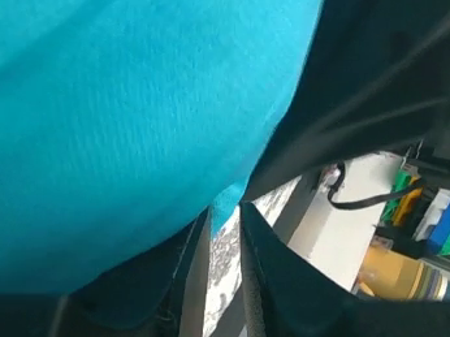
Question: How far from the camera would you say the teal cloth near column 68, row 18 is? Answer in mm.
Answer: 74

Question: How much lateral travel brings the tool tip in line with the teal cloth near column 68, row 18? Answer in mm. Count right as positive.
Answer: -21

